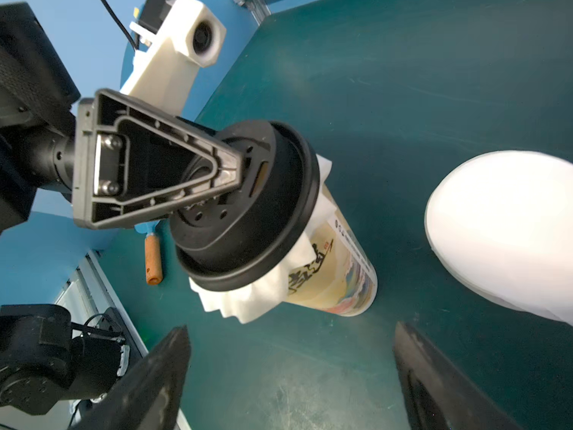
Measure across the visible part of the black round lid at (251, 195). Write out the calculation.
Actual size ≈ 8.7 cm
Opposite edges: (202, 286), (290, 127)
Size in the image = √((290 - 202)² + (286 - 127)²) = 182 px
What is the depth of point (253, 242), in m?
0.117
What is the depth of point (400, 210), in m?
0.275
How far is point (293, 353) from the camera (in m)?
0.257
